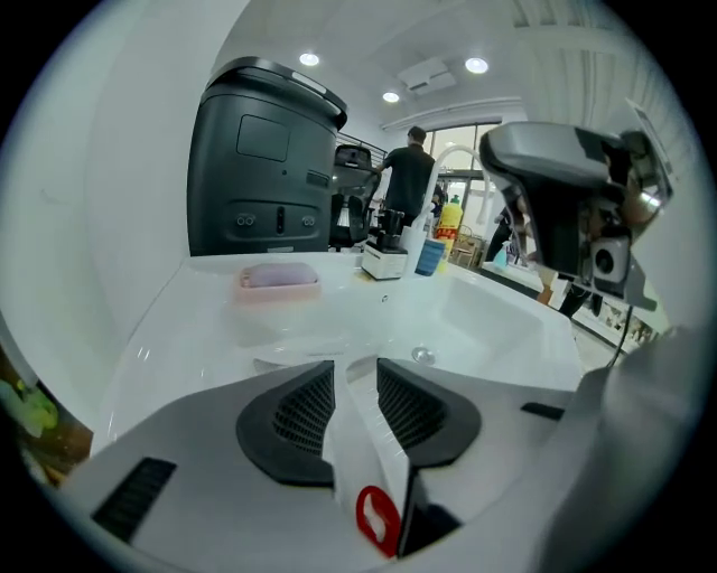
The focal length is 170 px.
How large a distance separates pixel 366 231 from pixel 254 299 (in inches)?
58.41

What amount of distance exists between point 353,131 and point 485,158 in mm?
7387

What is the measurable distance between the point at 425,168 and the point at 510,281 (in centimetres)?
121.2

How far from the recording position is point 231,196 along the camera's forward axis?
0.367m

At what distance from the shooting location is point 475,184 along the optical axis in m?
4.196

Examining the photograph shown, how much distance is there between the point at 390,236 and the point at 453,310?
0.291 metres

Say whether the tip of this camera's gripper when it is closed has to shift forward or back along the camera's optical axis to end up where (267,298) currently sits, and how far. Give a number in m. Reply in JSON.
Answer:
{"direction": "forward", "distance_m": 0.093}

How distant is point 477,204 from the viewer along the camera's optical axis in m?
4.271

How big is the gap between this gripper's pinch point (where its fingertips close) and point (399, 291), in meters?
0.262

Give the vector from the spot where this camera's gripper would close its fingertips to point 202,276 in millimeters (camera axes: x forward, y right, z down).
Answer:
(79, -229, -61)

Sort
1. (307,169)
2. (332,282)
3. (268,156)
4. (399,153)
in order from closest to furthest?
(332,282), (268,156), (307,169), (399,153)

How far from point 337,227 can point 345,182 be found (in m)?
0.383

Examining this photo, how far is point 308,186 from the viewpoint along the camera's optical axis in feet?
1.764

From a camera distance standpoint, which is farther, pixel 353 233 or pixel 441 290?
pixel 353 233

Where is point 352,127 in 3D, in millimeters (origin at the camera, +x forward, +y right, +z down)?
(4852, -195, -5705)

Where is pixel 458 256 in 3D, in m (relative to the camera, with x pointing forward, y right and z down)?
(3.075, 2.035, -0.517)

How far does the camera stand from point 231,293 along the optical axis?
18.5 centimetres

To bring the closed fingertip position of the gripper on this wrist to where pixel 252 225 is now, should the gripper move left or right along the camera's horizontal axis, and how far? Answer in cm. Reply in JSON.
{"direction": "left", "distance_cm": 32.2}

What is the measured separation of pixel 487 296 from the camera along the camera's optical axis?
15.24 inches

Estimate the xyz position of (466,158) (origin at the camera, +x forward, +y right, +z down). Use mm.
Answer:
(4176, 3554, -4063)

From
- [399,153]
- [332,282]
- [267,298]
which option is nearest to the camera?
[267,298]

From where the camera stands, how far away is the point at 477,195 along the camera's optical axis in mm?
4211

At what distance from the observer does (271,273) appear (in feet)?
0.682

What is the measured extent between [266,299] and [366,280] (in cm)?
18.3

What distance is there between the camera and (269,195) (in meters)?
0.445

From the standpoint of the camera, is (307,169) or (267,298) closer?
(267,298)

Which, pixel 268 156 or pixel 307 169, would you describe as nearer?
pixel 268 156
